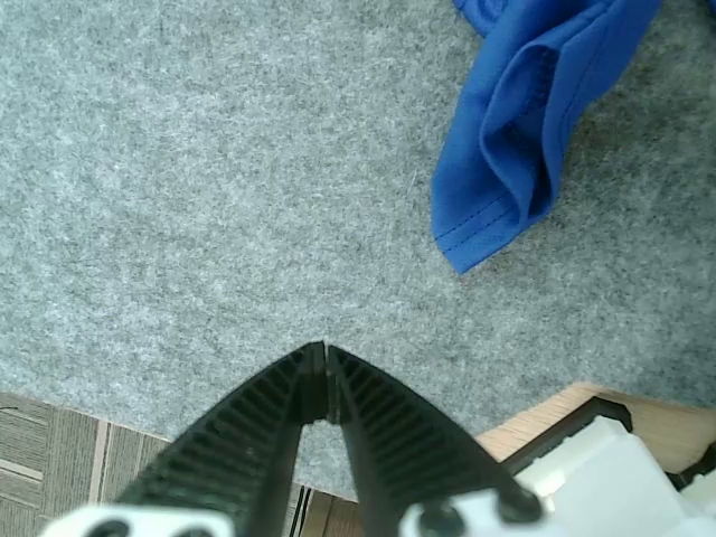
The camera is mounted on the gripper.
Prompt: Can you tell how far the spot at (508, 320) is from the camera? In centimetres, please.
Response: around 20.2 centimetres

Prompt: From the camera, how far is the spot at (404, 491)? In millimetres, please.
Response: around 79 millimetres

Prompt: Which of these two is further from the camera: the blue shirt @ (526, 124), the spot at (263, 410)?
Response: the blue shirt @ (526, 124)

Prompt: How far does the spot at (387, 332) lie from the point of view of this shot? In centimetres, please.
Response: around 21.2 centimetres

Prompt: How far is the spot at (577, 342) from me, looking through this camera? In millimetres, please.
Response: around 199 millimetres

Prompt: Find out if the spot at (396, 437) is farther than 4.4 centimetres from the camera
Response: yep

